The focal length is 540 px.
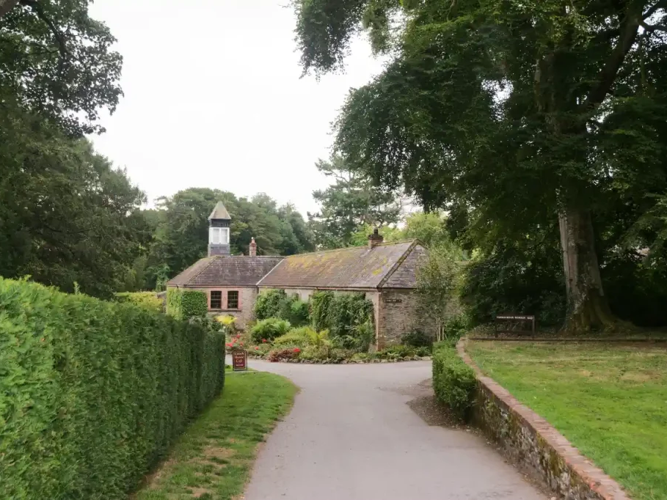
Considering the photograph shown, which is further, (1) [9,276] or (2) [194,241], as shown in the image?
(2) [194,241]

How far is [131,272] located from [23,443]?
3737 centimetres

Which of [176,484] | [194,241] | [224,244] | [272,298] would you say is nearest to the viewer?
[176,484]

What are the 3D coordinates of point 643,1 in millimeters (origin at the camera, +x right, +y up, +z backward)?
(8049, 6446, -14298)

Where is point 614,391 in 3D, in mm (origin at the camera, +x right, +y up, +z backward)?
(4497, -2274, -8810)

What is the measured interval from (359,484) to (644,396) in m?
4.74

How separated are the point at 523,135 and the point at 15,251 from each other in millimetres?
14813

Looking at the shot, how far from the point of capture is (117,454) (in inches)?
214

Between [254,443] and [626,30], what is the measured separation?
578 inches

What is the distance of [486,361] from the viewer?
1231 cm

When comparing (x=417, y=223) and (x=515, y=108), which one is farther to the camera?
(x=417, y=223)

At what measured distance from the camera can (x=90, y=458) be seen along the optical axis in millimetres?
4703

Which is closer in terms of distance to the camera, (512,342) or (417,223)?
(512,342)

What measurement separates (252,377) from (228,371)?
11.6 feet

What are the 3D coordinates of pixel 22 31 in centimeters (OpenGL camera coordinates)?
(-846, 594, -1453)

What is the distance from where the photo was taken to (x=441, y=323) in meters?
27.8

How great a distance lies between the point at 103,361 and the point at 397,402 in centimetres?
970

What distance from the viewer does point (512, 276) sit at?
818 inches

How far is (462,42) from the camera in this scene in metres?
14.7

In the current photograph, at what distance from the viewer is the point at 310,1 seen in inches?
681

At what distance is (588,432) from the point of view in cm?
654

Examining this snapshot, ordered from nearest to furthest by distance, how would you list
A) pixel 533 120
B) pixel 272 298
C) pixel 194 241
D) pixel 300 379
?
pixel 533 120 < pixel 300 379 < pixel 272 298 < pixel 194 241

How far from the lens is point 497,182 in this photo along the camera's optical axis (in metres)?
14.9
